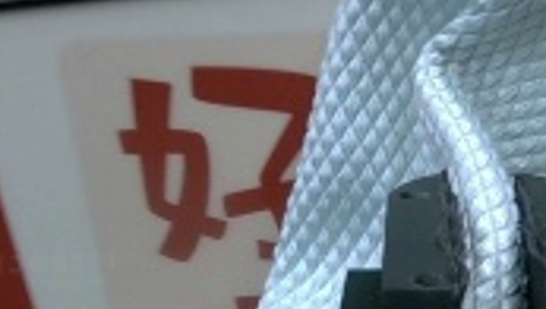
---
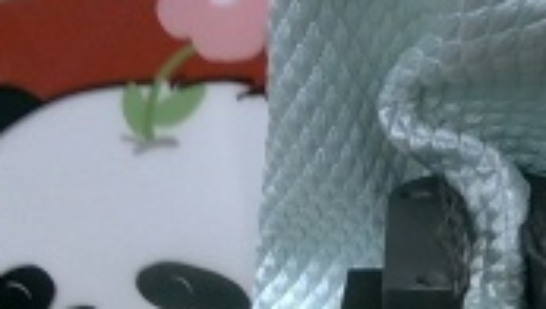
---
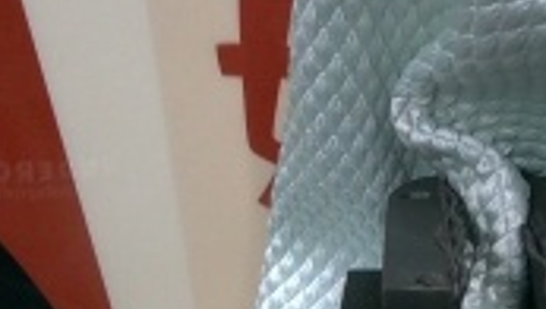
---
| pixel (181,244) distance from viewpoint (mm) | 146 |
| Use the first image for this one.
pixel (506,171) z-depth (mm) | 101 |
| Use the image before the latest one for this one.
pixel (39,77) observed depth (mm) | 128 |
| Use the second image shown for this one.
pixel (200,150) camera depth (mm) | 127 |
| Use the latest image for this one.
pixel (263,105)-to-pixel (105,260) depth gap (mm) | 24 |
